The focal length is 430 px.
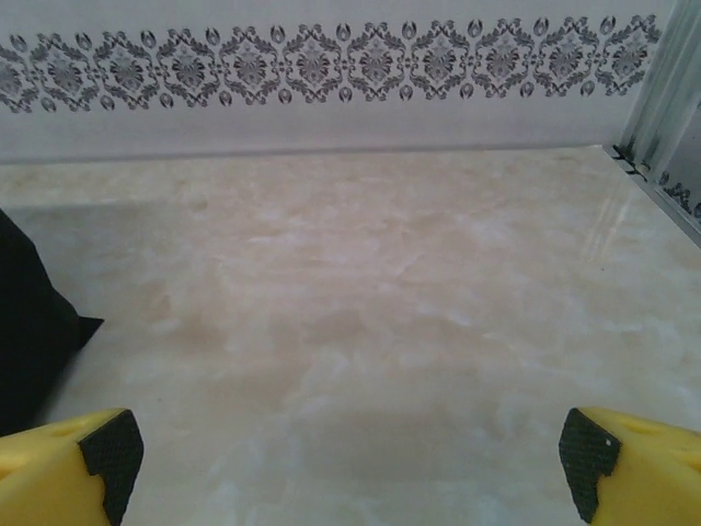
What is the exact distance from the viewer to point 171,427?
0.209m

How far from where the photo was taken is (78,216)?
0.350 m

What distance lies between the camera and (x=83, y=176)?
1.312ft

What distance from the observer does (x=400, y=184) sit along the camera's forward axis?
37.3 cm

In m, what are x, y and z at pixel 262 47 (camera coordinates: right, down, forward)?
(-0.082, -0.203, 0.396)

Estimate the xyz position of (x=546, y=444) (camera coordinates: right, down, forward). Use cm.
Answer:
(9.1, 8.2, 19.9)

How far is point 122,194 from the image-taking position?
1.229 feet

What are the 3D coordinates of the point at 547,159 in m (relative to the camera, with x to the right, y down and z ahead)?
(0.184, -0.101, 0.402)

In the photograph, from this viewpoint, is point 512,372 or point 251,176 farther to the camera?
point 251,176

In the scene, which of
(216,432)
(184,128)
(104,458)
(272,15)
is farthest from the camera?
(184,128)

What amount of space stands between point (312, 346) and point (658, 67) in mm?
421

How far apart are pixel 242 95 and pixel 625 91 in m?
0.381

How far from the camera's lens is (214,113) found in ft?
1.423

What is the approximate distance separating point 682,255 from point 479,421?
206mm

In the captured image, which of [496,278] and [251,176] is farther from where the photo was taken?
[251,176]

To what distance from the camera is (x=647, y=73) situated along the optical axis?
412 millimetres

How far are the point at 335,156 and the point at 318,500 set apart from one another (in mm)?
312

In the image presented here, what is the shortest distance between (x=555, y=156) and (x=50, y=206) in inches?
17.87

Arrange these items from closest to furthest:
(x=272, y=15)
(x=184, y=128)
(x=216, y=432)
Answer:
1. (x=216, y=432)
2. (x=272, y=15)
3. (x=184, y=128)

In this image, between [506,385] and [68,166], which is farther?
[68,166]

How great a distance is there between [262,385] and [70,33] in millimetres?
378

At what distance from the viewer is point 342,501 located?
0.183m

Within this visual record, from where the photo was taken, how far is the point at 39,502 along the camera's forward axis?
0.209 feet
